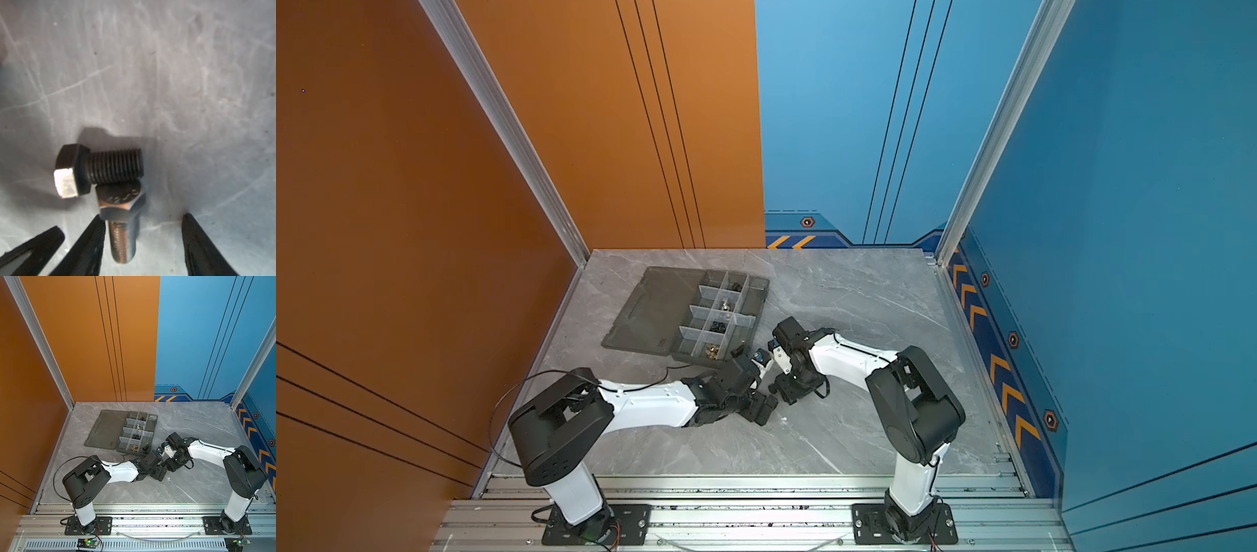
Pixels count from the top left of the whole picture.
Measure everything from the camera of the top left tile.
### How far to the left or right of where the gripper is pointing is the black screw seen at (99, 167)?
left: 2.0 cm

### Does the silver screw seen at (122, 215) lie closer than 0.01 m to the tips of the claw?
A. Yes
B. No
B.

